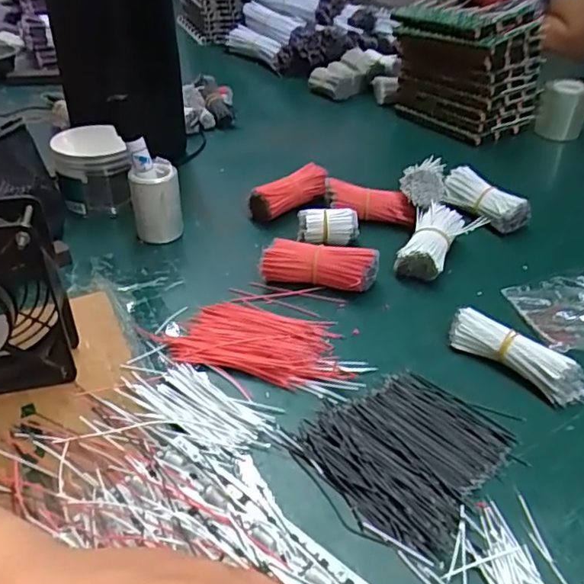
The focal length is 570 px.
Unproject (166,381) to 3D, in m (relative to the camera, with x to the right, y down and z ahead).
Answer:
(-0.085, 0.061, 0.386)

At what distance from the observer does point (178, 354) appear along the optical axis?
40.5 cm

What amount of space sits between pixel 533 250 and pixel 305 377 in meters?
0.27

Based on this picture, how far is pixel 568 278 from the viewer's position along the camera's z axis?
0.48 m

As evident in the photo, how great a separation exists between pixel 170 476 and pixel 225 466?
0.03 metres

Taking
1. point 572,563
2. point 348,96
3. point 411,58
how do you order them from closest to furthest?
point 572,563 < point 411,58 < point 348,96

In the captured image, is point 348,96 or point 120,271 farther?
point 348,96

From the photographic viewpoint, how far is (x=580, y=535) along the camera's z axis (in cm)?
30.1

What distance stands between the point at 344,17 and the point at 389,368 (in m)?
0.74

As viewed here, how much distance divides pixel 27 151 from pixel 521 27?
56.1 cm

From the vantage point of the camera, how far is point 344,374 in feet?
1.29

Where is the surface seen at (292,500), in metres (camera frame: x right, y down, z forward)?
(0.000, 0.116, 0.317)

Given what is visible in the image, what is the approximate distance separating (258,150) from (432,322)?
1.205 ft

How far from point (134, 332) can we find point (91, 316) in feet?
0.13

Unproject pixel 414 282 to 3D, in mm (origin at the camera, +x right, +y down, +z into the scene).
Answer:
(104, -8, 484)

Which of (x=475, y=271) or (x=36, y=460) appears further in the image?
(x=475, y=271)

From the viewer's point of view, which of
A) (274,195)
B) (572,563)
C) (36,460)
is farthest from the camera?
(274,195)

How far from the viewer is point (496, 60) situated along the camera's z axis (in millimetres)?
672

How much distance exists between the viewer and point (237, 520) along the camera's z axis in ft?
0.97

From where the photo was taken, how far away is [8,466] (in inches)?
12.81

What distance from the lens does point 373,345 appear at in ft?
1.37

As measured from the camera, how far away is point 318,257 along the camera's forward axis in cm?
47.0

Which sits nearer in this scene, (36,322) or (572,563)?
(572,563)
